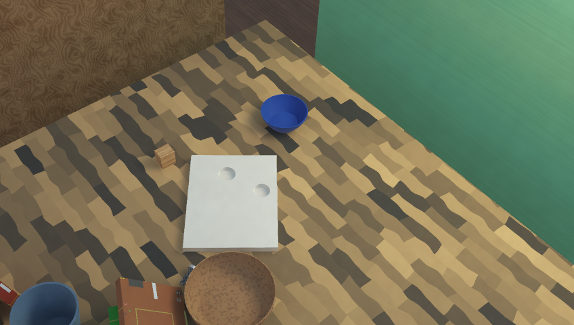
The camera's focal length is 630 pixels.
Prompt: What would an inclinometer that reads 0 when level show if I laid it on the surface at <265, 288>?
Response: 45°.

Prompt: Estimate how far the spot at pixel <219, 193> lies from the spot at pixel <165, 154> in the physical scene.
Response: 11.6 cm.

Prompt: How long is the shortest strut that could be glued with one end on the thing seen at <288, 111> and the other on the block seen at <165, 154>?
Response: 16.7 cm.

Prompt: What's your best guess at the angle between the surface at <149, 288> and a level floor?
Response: 39°.

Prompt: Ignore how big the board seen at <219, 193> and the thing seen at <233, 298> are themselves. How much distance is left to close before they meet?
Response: 3.1 cm.

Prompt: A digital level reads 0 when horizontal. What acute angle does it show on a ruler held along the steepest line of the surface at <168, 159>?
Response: 90°.

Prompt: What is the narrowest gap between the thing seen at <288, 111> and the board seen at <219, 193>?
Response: 5.0 cm.

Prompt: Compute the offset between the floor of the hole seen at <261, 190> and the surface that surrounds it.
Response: 1.0 cm.

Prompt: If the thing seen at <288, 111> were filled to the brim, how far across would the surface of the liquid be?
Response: 8.1 cm.

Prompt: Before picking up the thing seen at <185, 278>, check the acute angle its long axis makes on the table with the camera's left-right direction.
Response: 62°.

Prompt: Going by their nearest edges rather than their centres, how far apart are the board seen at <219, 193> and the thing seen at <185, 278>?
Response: 2.9 cm.

